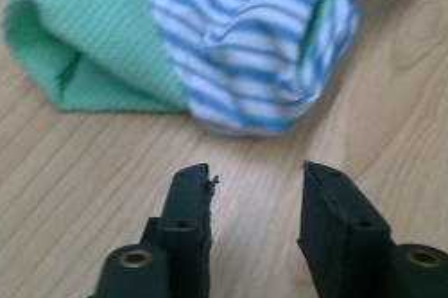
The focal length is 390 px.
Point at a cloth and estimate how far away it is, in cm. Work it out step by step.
Location: (212, 36)
Edges: (9, 46), (346, 46)
Size in the image = 346 - 9 = 337 px
True size ~ 13.2 cm
Depth = focal length * true size / size in the image = 390 * 13.2 / 337 = 15.3 cm
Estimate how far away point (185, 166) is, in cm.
14.8
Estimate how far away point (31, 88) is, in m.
0.165
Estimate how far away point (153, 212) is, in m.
0.141
